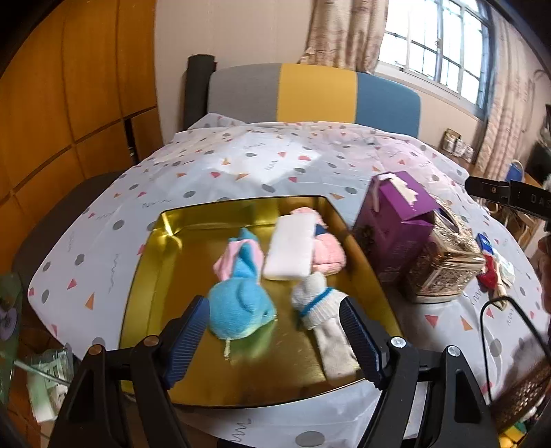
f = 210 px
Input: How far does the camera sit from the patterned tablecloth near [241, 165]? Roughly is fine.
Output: Relative to the camera, the patterned tablecloth near [241, 165] sits at a depth of 52 cm.
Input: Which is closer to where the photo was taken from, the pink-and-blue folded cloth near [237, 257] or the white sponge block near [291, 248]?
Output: Of the pink-and-blue folded cloth near [237, 257] and the white sponge block near [291, 248], the one in front from the camera's view is the pink-and-blue folded cloth.
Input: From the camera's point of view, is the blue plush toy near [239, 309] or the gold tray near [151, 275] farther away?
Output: Of the two, the gold tray near [151, 275] and the blue plush toy near [239, 309], the farther is the gold tray.
